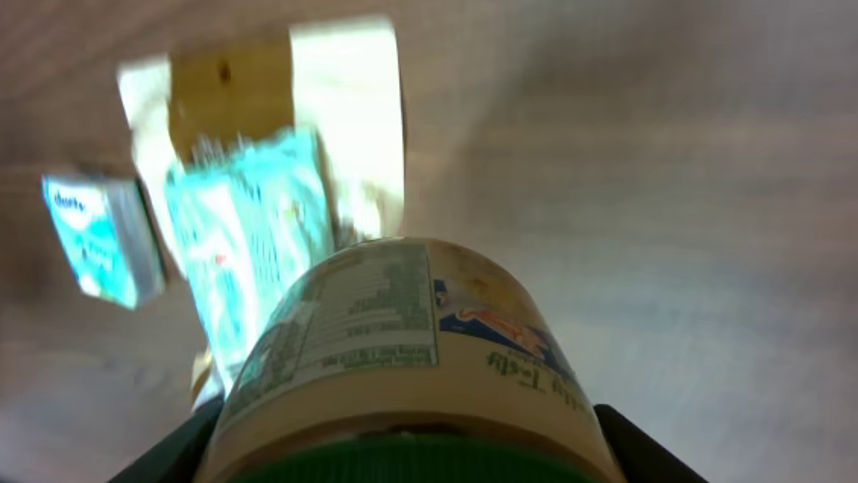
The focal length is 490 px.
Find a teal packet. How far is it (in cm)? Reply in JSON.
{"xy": [96, 207], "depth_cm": 26.5}
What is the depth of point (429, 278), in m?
0.090
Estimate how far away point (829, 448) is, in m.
0.190
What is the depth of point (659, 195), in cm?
17.4
